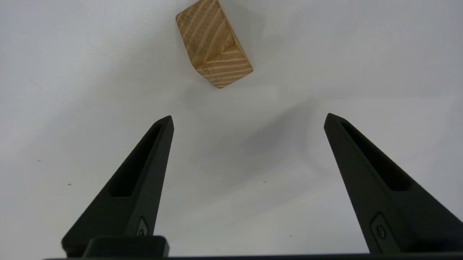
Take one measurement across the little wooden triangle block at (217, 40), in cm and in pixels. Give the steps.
Actual span ≈ 2.6 cm
Edge pixels: (188, 55), (234, 32)
Apparent span = √((234 − 188)² + (55 − 32)²) = 51 px
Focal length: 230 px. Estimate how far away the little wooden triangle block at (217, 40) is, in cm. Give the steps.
Distance = focal length × actual span ÷ apparent span = 230 × 2.6 ÷ 51 = 11.7 cm
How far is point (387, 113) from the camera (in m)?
0.160
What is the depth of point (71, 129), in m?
0.165
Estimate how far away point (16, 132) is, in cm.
16.6
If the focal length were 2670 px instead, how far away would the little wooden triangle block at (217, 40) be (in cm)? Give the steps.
Distance = focal length × actual span ÷ apparent span = 2670 × 2.6 ÷ 51 = 136.1 cm
